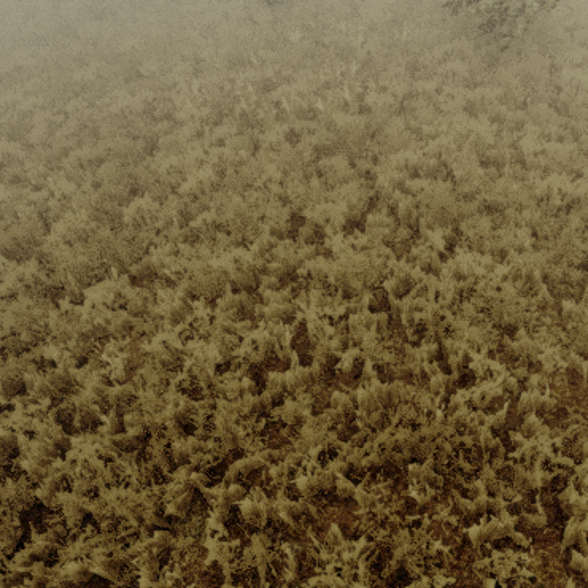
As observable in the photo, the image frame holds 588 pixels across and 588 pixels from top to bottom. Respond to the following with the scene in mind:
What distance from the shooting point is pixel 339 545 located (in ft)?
13.5

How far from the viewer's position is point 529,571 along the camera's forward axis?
397 cm

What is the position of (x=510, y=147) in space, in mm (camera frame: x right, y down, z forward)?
(3580, -2424, 7843)

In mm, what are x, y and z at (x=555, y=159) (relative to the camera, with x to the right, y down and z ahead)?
(3976, -2043, 7175)

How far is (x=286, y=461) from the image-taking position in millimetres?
4851

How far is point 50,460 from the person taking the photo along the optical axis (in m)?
5.47

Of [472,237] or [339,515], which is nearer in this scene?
[339,515]

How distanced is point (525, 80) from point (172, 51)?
27.9 ft

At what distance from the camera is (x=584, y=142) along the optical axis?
7.24 m

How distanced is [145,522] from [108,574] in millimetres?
456

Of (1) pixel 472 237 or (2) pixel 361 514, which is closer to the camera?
(2) pixel 361 514

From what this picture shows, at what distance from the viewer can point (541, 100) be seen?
8.37 meters

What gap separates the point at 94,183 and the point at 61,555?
6.19m

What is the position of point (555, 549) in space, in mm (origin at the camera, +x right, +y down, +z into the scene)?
(2129, 2049, 4026)

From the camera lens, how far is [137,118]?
10067mm

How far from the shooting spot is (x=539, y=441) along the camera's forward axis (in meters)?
4.07

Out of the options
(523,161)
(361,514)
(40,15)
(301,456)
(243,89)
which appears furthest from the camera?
(40,15)

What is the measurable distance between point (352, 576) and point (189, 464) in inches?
72.9

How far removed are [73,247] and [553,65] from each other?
934 centimetres

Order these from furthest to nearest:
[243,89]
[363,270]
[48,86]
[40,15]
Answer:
1. [40,15]
2. [48,86]
3. [243,89]
4. [363,270]

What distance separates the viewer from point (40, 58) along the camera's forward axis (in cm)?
1428

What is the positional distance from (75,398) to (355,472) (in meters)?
2.99
